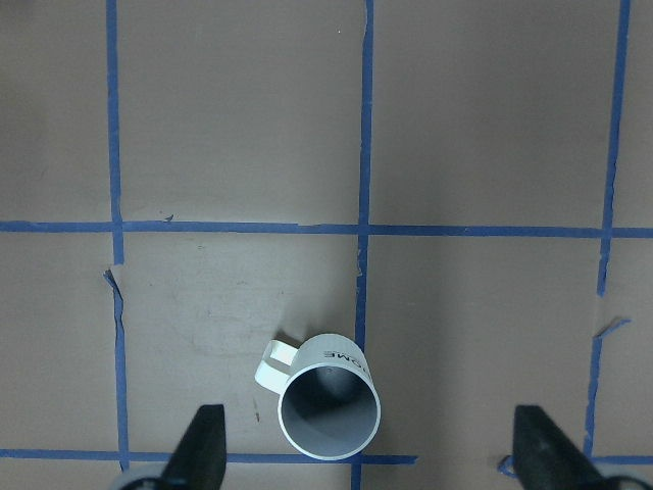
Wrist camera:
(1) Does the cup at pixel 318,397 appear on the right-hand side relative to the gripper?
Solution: no
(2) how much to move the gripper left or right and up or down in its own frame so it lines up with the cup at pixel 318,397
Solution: It's 0.023 m left and 0.127 m down in the gripper's frame.
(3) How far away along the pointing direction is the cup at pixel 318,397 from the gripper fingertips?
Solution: 0.302 m or so.
